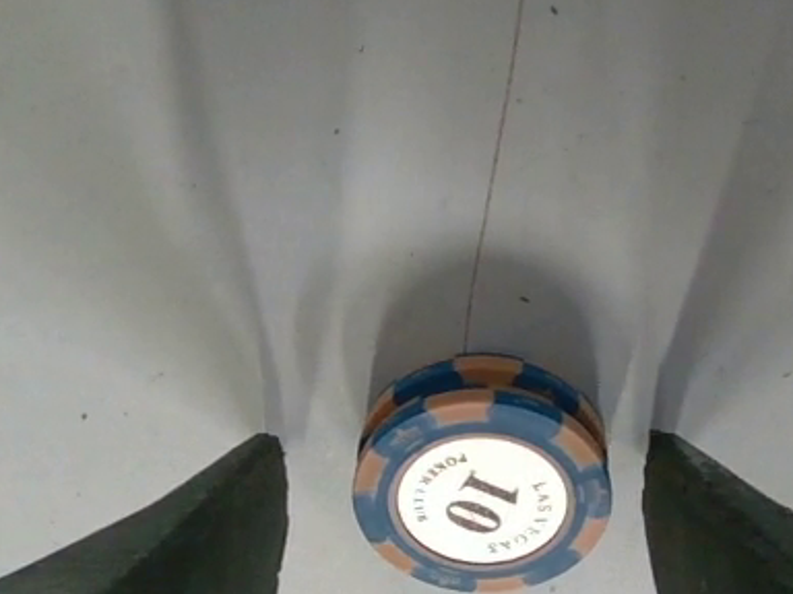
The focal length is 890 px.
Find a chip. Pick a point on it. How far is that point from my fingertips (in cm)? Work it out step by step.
Where the fingertips would meet: at (464, 453), depth ≈ 14.9 cm
Chip: at (482, 489), depth ≈ 13.5 cm
Forward = object depth - fingertip depth = 13.5 - 14.9 = -1.4 cm
Right of the fingertips ≈ 0.3 cm
Down from the fingertips ≈ 0.4 cm
Total distance = √(forward² + right² + down²) = √((-1.4)² + 0.3² + 0.4²) = 1.5 cm
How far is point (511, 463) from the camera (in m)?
0.13
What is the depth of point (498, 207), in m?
0.13
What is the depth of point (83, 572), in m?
0.09
